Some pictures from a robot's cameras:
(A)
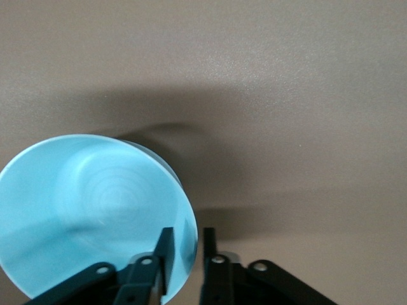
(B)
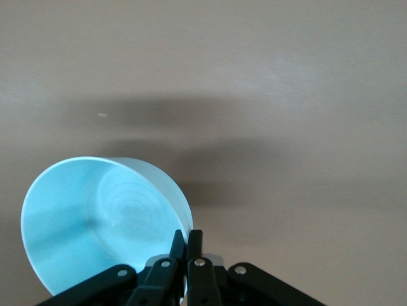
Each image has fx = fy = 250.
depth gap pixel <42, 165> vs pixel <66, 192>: 99 mm.
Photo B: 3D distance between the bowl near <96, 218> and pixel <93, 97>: 129 mm.
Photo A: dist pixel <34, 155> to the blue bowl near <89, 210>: 62 mm.
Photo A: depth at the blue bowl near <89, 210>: 184 mm.
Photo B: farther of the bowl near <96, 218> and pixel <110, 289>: The bowl near <96, 218>.
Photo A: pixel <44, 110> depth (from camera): 170 mm.
